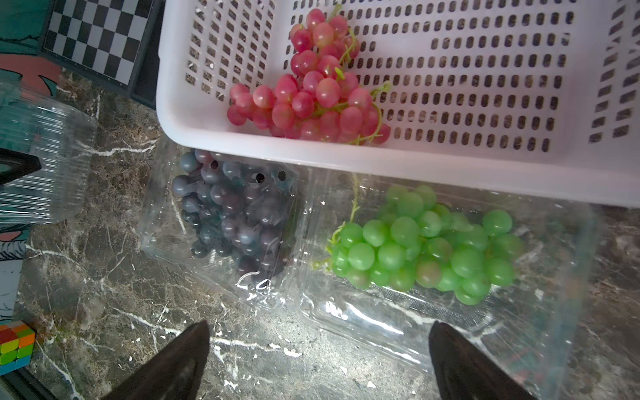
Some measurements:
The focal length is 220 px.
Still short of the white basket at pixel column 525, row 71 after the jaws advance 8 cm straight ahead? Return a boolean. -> True
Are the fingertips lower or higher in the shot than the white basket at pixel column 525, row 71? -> Lower
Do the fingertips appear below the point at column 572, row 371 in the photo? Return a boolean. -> False
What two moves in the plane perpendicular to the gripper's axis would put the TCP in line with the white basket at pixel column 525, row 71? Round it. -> Right by 7 in, up by 4 in
